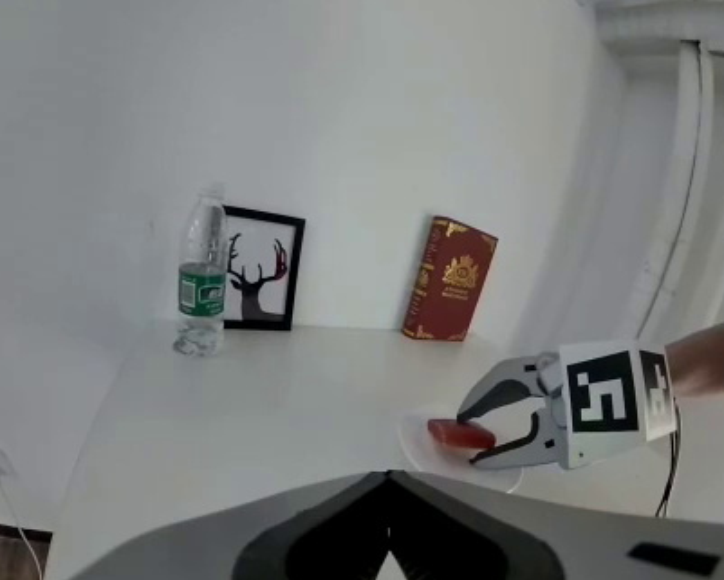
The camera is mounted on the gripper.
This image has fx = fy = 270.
| range delta pixel 313,291 minus pixel 538,449 | 34.6 centimeters |
| range to pixel 441,248 | 56.6 centimeters |
| pixel 232,443 distance from viewpoint | 23.0 centimeters |
| pixel 343,344 vs pixel 555,248 nearer | Pixel 343,344 |
| distance from camera to pixel 412,459 | 24.3 centimeters |
